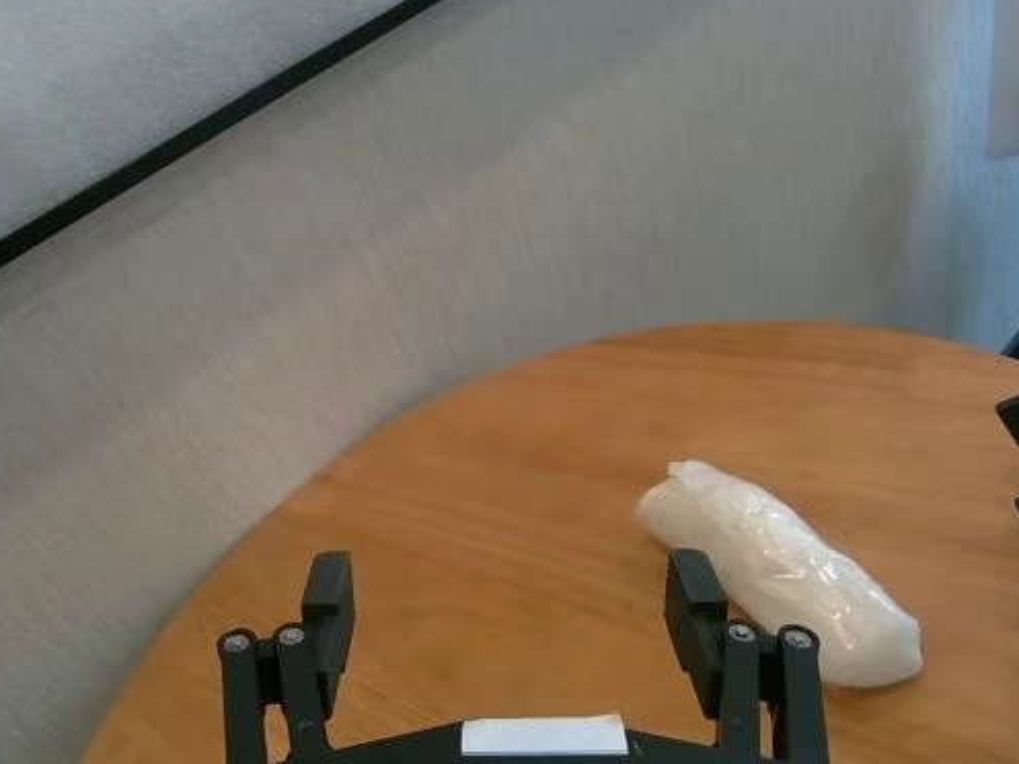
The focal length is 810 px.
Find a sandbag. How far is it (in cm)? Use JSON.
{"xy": [777, 576], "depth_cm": 33.8}
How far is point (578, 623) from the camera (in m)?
0.398
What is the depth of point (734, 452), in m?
0.445
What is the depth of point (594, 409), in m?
0.518
